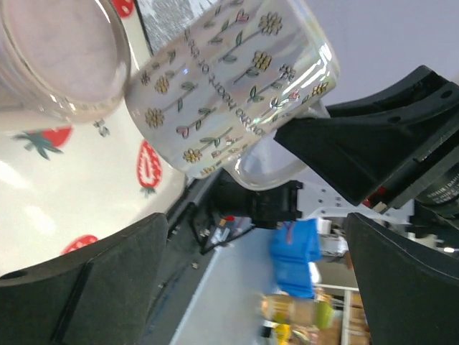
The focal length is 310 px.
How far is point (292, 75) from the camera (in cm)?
17.1
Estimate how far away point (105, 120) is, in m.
0.32
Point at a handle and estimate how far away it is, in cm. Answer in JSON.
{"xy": [254, 182], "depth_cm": 23.2}
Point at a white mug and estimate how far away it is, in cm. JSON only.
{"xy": [242, 73], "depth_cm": 16.9}
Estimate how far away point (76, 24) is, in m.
0.16
